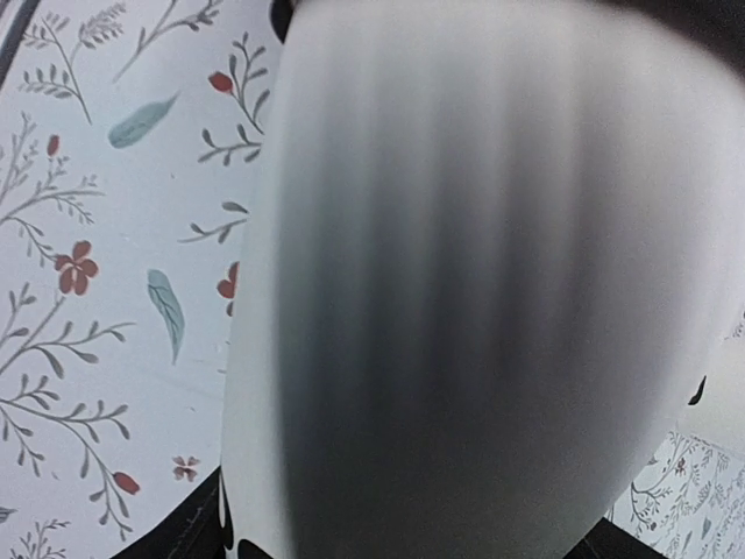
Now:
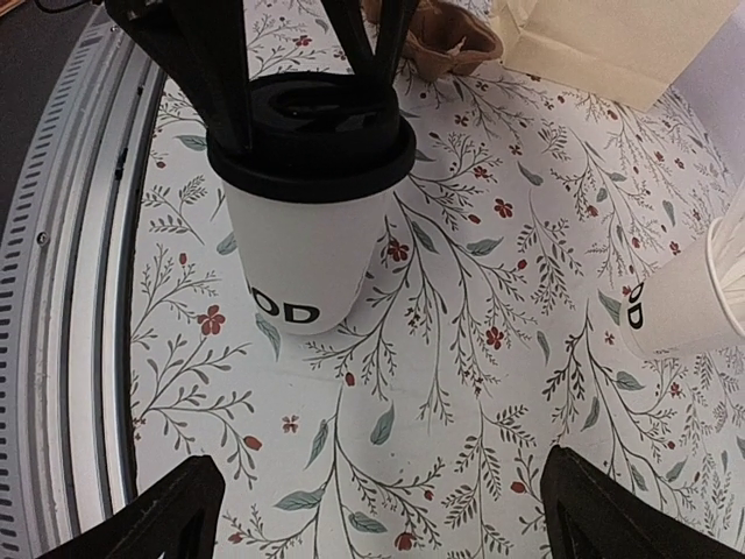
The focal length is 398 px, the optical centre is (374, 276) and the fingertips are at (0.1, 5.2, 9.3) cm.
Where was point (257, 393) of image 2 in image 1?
[137, 410]
